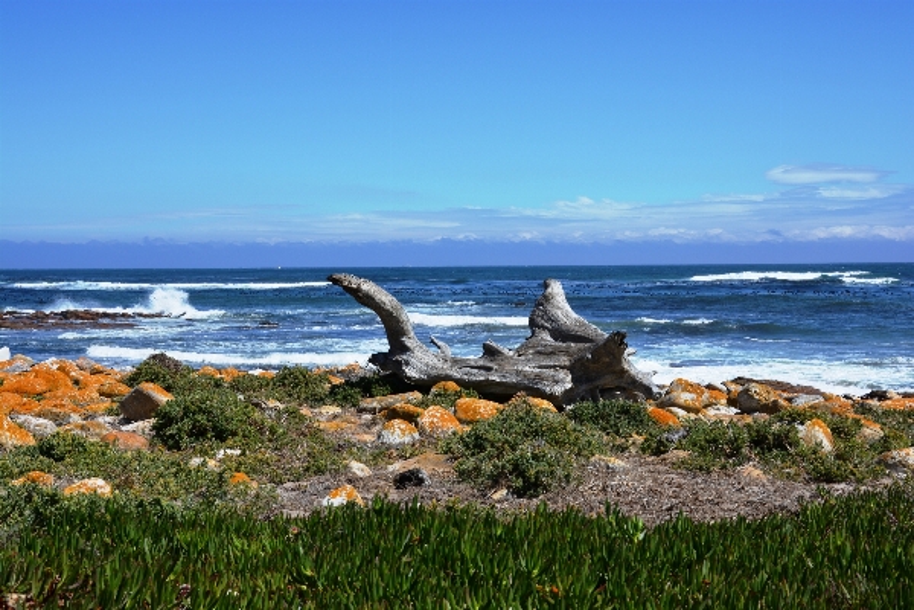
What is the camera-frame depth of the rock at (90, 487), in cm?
780.1
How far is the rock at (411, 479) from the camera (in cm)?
864.1
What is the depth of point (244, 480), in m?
8.66
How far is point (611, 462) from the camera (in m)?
9.11
